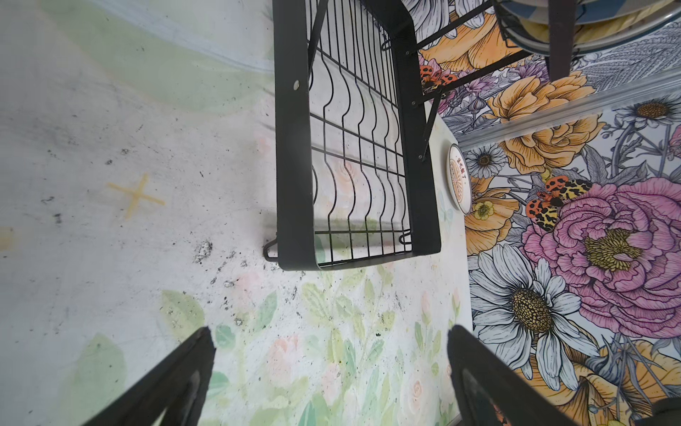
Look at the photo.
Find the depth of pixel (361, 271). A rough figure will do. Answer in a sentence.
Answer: From where the picture was taken, pixel (361, 271) is about 34cm away.
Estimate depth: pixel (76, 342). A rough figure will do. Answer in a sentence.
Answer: The estimated depth of pixel (76, 342) from the camera is 14cm.
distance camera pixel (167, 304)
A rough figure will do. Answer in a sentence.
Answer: From where the picture was taken, pixel (167, 304) is about 17cm away.
